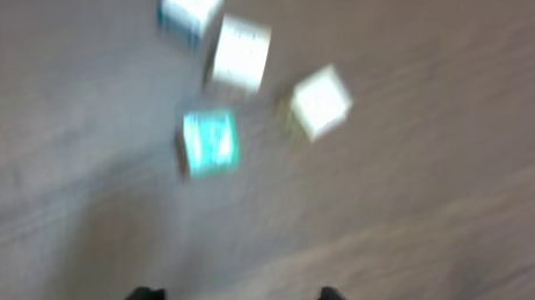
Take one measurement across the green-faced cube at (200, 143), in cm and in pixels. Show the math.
Physical size ≈ 3.6 cm
Opposite edges: (177, 148), (237, 136)
Size in pixels = √((237 − 177)² + (148 − 136)²) = 61 px
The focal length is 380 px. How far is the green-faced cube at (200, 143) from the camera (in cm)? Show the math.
Distance from the camera = focal length × physical size ÷ size in pixels = 380 × 3.6 ÷ 61 = 22.4 cm
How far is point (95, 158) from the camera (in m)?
0.23
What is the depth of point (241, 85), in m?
0.24
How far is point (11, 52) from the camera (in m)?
0.22
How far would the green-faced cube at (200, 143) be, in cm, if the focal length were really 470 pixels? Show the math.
Distance from the camera = focal length × physical size ÷ size in pixels = 470 × 3.6 ÷ 61 = 27.7 cm
